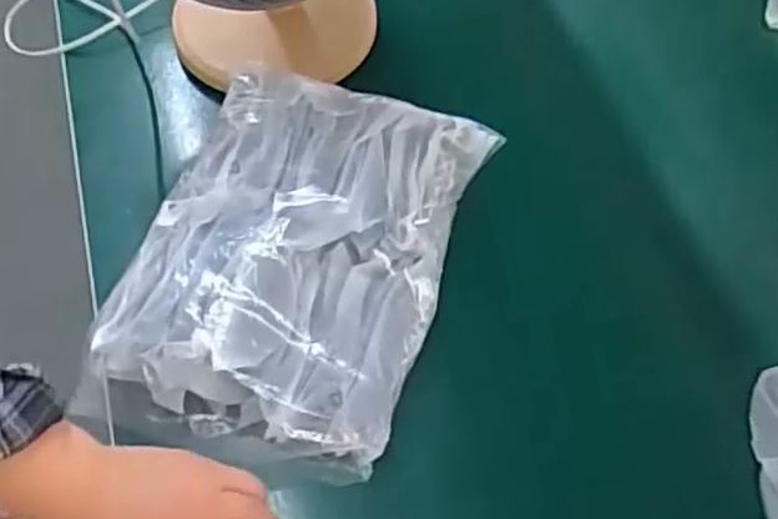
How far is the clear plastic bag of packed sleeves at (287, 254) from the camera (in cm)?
57.1
